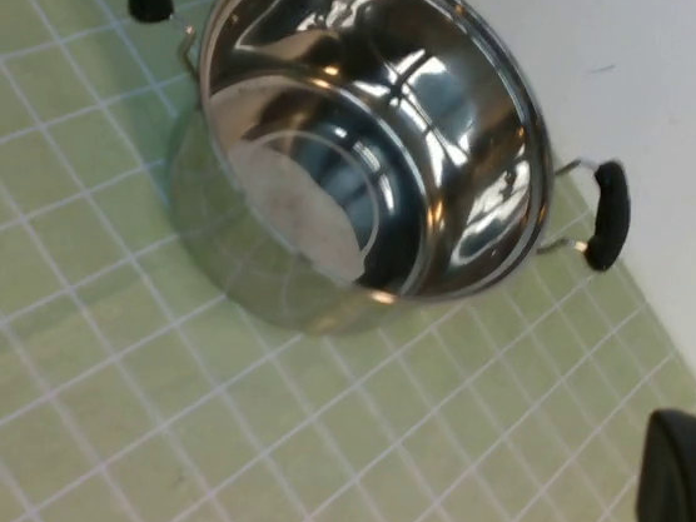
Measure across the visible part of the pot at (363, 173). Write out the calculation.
Physical span ≈ 23.6 cm
Opposite edges: (170, 175), (530, 88)
Span in pixels = sqrt((530 - 170)^2 + (175 - 88)^2) = 370 px
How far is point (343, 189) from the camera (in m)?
0.551
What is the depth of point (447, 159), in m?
0.560
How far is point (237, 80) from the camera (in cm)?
50.2
